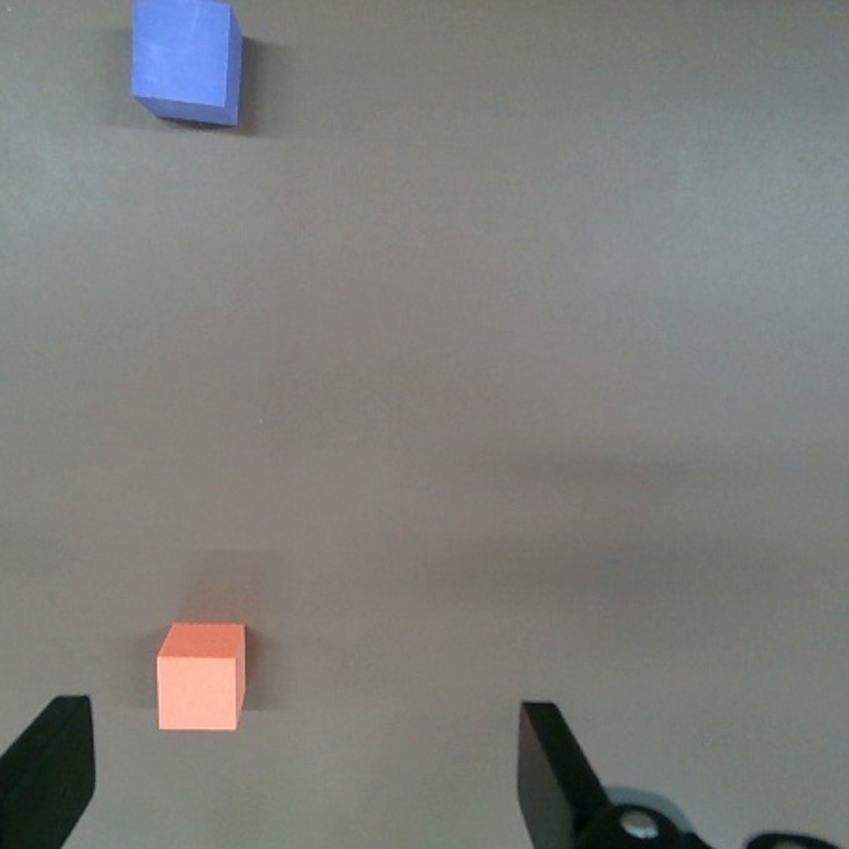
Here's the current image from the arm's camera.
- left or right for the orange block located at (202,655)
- Left.
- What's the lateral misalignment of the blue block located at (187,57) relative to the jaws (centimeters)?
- 9.4 cm left.
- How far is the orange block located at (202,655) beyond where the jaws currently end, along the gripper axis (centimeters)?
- 38.5 cm.
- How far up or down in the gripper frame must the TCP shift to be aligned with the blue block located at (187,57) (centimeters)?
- 27.2 cm up.
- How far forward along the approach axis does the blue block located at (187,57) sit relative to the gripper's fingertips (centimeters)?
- 32.2 cm.
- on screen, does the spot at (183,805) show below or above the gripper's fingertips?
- Below.
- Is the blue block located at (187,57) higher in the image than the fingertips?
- Yes.
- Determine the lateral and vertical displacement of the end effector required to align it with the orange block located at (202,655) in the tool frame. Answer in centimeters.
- 10.8 cm left, 14.4 cm down.
